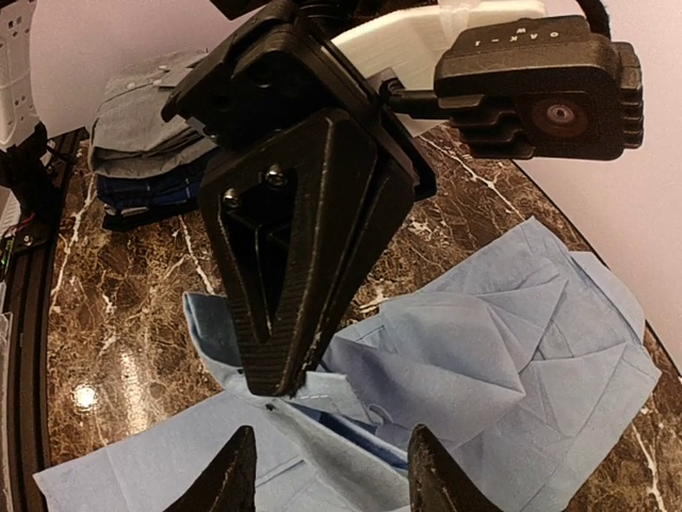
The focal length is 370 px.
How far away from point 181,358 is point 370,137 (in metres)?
0.296

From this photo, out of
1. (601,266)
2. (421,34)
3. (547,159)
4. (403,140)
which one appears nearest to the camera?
(421,34)

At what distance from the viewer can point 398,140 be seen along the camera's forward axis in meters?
0.126

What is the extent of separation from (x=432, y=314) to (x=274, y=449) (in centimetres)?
19.7

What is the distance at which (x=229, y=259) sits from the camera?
0.373 feet

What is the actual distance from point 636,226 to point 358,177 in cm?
50.5

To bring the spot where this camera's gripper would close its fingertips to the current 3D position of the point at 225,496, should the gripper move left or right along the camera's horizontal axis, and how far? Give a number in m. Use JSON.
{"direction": "left", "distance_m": 0.022}

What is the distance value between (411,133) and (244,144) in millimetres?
62

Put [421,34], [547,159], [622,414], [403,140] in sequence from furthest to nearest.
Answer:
[547,159] > [622,414] > [403,140] > [421,34]

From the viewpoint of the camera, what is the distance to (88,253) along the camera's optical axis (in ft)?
1.268

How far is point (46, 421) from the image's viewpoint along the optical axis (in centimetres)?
25.7

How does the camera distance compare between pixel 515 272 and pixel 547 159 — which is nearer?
pixel 515 272

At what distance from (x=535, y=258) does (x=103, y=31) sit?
2.457 ft

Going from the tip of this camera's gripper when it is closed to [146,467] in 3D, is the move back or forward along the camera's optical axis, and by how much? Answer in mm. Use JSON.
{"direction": "forward", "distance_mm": 149}

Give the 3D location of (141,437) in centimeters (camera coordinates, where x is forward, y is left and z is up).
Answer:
(25.8, 16.3, -15.5)

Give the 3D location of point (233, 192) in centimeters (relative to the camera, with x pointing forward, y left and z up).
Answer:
(11.5, 3.2, 2.1)

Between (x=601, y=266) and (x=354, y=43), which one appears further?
(x=601, y=266)

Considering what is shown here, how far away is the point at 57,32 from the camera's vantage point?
1.370 feet

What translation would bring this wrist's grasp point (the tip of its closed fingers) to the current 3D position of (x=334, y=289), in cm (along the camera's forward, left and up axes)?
(0.5, 0.0, 4.3)

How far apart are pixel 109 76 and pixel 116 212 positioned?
334 millimetres

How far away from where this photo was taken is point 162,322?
0.340 meters

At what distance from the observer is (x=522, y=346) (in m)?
0.333

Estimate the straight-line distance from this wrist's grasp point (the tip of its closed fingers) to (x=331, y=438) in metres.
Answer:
0.003

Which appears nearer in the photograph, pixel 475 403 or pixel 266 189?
pixel 266 189

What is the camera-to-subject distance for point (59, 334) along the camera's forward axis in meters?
0.317

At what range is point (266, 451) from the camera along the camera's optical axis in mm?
267

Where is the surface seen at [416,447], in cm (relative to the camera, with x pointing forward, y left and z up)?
(8.4, -2.2, -4.9)
